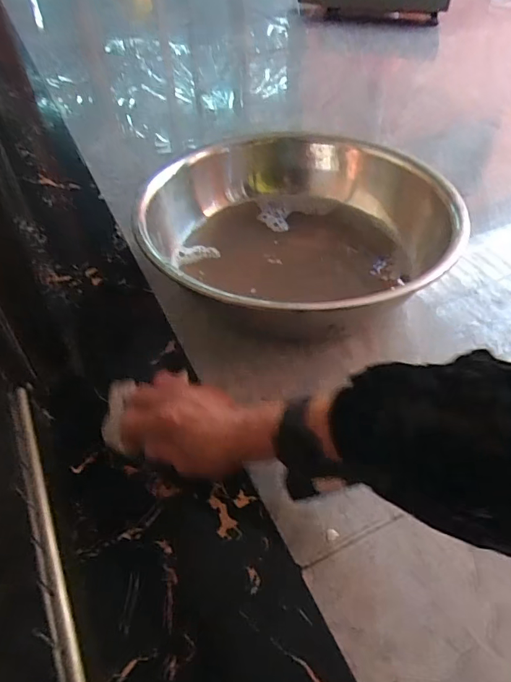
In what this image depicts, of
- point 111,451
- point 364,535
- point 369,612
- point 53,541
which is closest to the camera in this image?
point 53,541

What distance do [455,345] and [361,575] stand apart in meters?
0.299

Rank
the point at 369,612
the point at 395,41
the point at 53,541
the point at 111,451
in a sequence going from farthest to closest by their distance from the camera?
1. the point at 395,41
2. the point at 111,451
3. the point at 369,612
4. the point at 53,541

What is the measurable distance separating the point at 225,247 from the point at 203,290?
19.6cm

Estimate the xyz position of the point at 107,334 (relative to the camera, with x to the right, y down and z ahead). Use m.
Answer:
(-0.176, -0.008, 0.560)

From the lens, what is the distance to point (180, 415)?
1.334 feet

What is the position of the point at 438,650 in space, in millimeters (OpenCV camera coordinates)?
(135, 227, 344)

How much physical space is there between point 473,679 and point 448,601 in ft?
0.162

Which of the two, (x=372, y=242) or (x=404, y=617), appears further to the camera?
(x=372, y=242)

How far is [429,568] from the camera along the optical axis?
0.379 metres

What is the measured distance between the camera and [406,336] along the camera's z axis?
0.566m

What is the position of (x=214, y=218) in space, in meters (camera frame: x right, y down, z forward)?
(-0.060, -0.179, 0.688)

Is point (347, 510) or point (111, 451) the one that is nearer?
point (347, 510)

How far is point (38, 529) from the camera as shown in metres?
0.333

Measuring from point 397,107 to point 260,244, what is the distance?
61.2cm

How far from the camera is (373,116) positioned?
106.9 centimetres

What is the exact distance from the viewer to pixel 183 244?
0.649 meters

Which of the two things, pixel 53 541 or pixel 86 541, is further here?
pixel 86 541

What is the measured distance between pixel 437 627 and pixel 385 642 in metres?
0.041

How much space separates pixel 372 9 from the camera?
4.972ft

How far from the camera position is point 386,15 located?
5.042ft

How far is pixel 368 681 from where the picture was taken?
1.090ft

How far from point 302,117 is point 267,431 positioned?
865 mm
